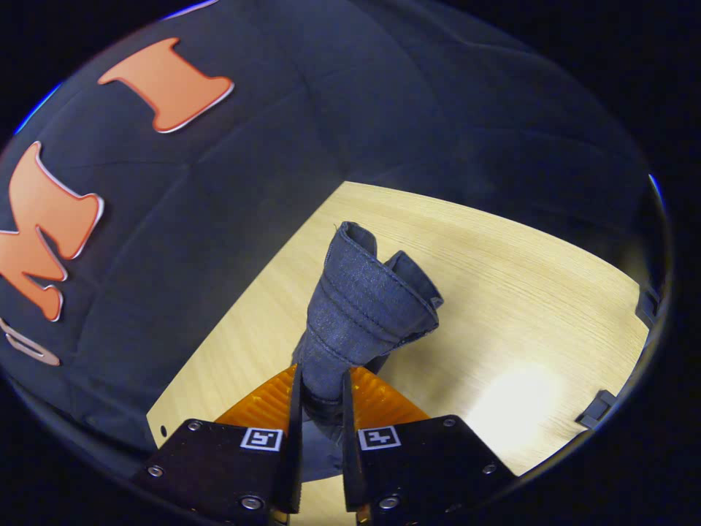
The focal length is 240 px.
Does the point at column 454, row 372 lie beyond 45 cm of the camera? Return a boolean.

False

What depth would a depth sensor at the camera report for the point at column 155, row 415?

40.1 cm

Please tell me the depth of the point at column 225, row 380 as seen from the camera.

38.0 cm

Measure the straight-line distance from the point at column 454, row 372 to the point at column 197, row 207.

48.6 cm

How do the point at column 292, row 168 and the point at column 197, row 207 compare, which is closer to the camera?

The point at column 197, row 207

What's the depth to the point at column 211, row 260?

41.1 cm

